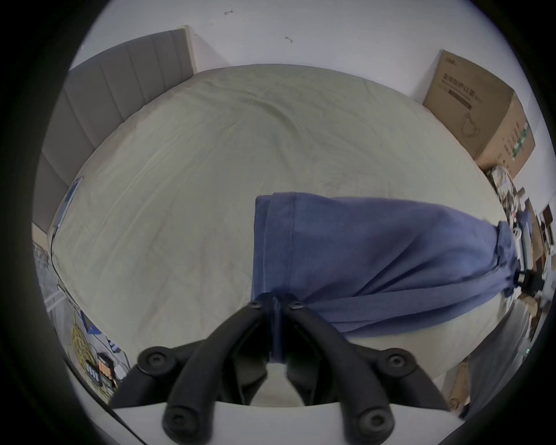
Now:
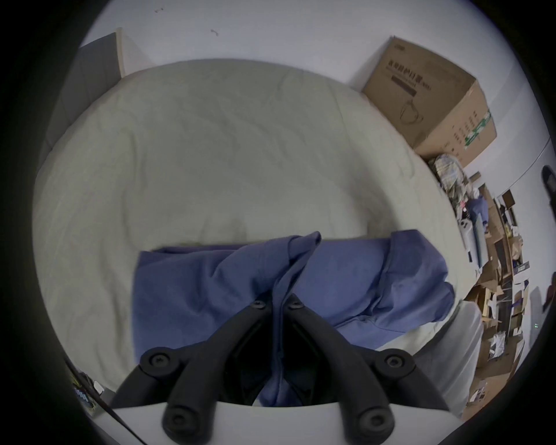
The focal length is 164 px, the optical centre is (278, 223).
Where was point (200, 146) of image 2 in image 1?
[352, 131]
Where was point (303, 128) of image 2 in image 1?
[410, 134]
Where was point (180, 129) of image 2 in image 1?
[322, 114]
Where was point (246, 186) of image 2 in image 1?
[402, 169]
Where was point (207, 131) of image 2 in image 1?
[349, 121]
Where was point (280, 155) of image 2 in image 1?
[409, 152]
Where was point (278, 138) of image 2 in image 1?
[401, 139]
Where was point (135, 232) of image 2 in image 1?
[324, 184]
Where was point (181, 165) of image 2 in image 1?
[345, 141]
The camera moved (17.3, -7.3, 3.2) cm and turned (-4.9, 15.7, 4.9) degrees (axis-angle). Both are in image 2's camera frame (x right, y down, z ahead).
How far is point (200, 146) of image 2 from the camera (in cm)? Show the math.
In image 1: (352, 131)
Lens distortion: too large to triangulate
Depth by eye ~ 22.5 cm
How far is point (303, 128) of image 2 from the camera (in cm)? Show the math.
In image 1: (410, 134)
Lens distortion: too large to triangulate
Depth by eye ~ 30.6 cm
